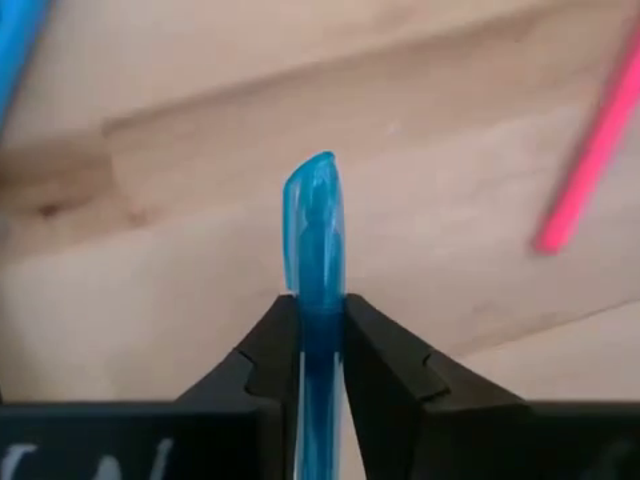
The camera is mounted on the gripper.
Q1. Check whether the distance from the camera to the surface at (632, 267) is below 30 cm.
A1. Yes.

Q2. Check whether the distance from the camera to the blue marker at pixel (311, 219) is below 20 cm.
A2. Yes.

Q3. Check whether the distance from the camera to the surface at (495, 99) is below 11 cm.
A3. No.

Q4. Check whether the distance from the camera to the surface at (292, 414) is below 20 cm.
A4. Yes.

